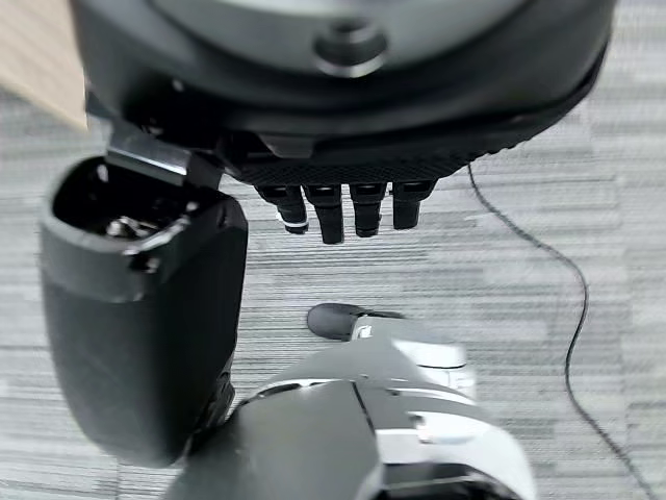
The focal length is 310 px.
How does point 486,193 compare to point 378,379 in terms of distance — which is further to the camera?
point 486,193

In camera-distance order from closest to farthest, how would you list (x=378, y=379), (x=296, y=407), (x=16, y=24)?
(x=296, y=407) < (x=378, y=379) < (x=16, y=24)

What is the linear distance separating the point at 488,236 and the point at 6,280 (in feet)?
3.672

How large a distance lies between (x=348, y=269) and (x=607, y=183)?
525 mm

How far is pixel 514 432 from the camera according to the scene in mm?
582

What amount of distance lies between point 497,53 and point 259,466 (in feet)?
0.415

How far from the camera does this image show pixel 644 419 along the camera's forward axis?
0.557 metres

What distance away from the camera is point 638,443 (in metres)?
0.554

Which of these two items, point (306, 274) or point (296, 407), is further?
point (306, 274)

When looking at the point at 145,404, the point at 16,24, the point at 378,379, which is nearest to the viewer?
the point at 145,404

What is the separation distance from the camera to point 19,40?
0.538 metres

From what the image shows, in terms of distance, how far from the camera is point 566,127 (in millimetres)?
622

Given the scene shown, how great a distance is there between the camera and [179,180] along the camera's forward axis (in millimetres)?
65

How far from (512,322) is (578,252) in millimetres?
182

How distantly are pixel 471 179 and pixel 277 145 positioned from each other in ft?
2.147

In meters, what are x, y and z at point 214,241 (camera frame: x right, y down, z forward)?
(-0.029, -0.005, 0.077)

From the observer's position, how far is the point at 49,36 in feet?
1.980

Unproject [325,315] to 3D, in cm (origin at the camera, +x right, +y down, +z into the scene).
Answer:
(-1.6, 10.9, 62.3)

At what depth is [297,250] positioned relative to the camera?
666mm

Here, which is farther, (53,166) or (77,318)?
(53,166)

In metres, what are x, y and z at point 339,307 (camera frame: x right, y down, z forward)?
(0.013, 0.095, 0.625)

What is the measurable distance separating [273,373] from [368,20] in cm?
66.6

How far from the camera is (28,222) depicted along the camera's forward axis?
30.04 inches
